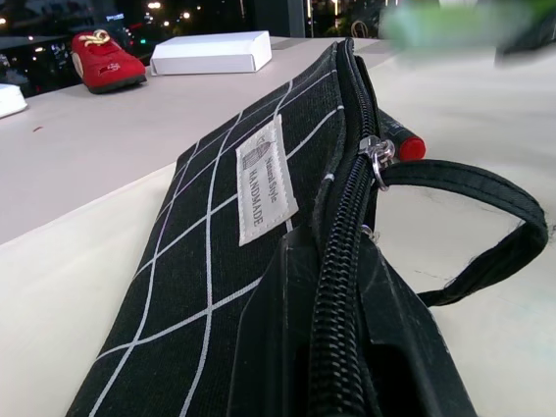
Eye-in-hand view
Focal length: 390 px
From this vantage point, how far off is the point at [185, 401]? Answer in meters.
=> Looks like 0.106 m.
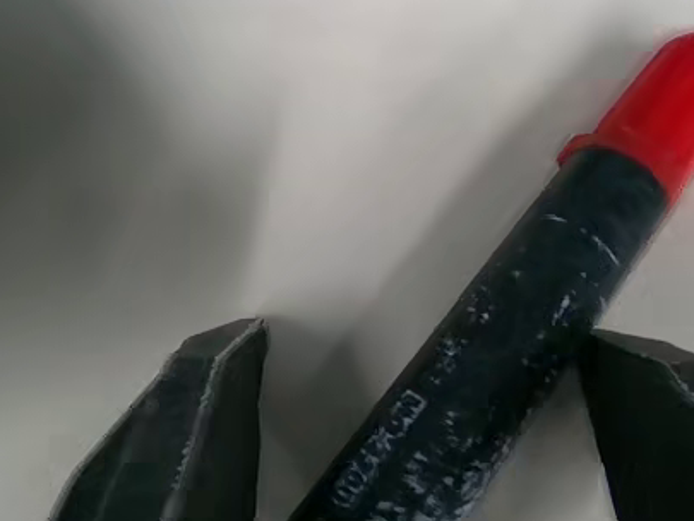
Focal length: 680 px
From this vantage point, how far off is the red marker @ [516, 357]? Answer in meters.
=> Looks like 0.086 m.
